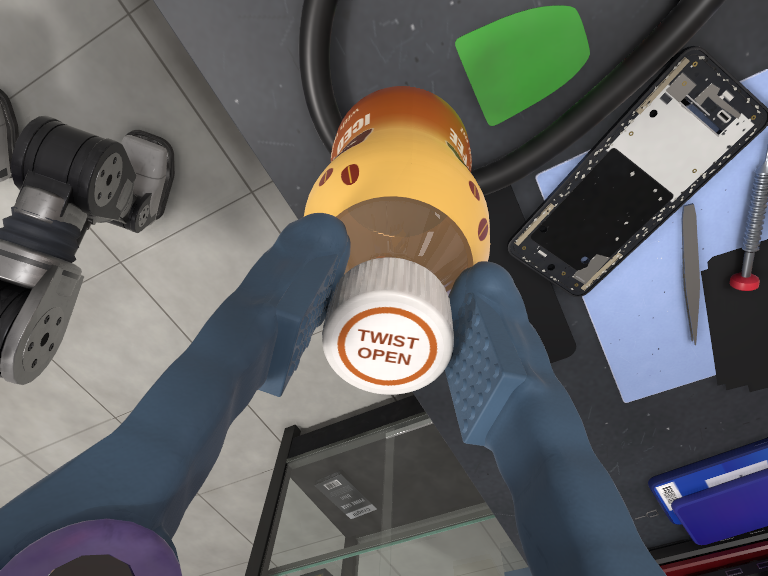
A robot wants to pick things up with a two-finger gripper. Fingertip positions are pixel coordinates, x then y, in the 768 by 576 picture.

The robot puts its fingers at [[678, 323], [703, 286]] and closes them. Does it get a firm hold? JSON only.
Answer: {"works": false, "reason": "slips"}

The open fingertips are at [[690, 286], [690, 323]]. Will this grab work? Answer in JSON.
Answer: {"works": false, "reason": "too_narrow"}

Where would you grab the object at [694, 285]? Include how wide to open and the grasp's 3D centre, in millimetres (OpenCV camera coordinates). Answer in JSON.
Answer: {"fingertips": [[667, 292], [712, 283]], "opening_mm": 30, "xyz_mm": [222, 0, 372]}

